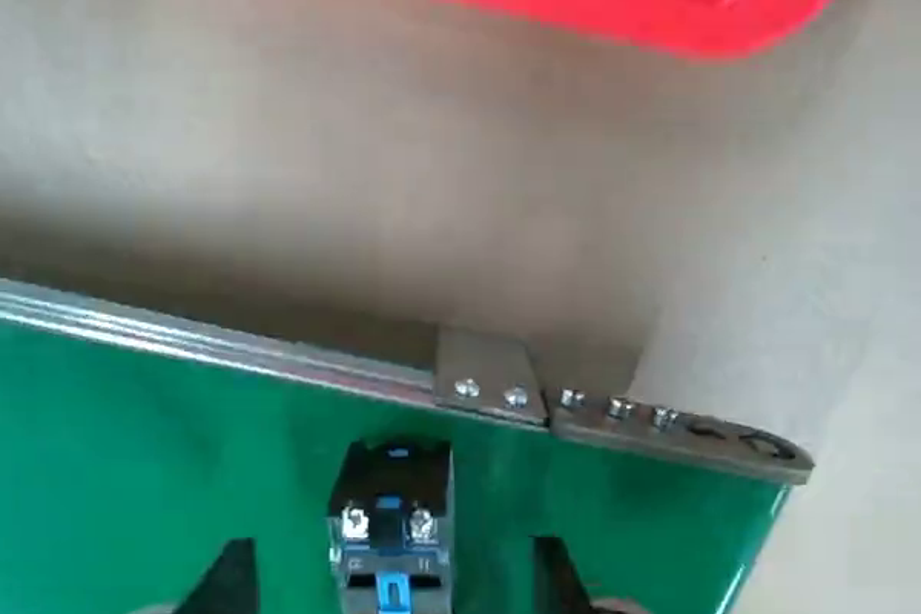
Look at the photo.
If a marble started at the red tray seen at (703, 14) and rolled straight toward the left edge of the photo, would it cross the photo's centre line?
[A] no
[B] yes
Answer: B
If the robot kept only the right half of the image, would the part of the green tray seen at (103, 464) still be visible?
[A] yes
[B] no
Answer: B
